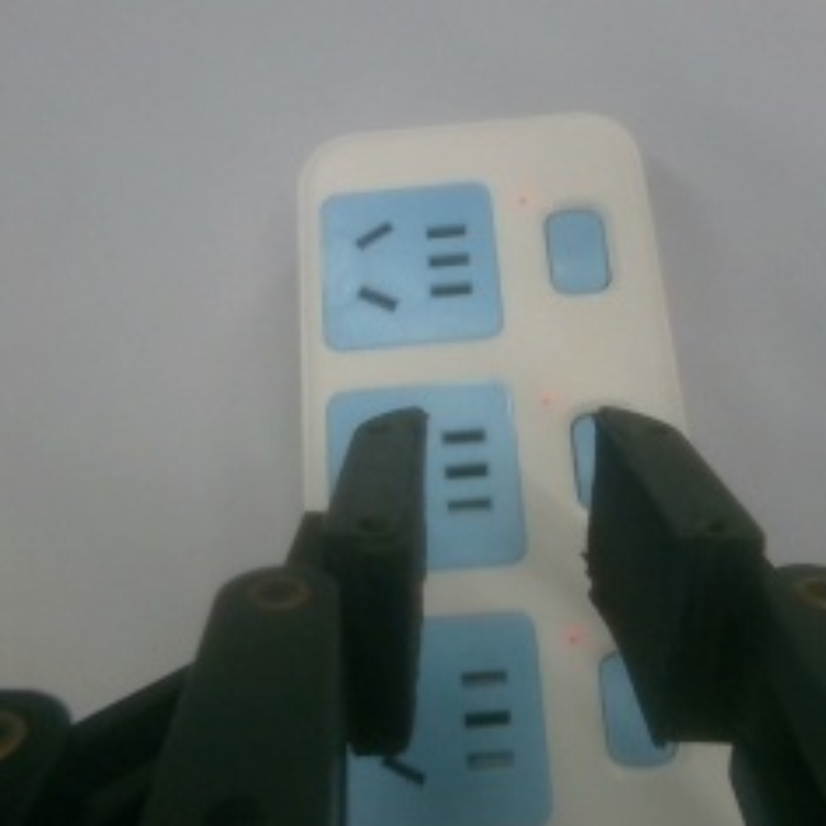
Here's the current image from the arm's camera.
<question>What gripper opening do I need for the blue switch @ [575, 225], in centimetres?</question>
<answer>Side to side, the width of the blue switch @ [575, 225] is about 1 centimetre.</answer>
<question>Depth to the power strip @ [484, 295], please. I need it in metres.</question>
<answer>The distance from the camera to the power strip @ [484, 295] is 0.15 metres.</answer>
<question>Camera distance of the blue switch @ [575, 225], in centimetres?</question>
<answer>The z-distance from the camera to the blue switch @ [575, 225] is 15 centimetres.</answer>
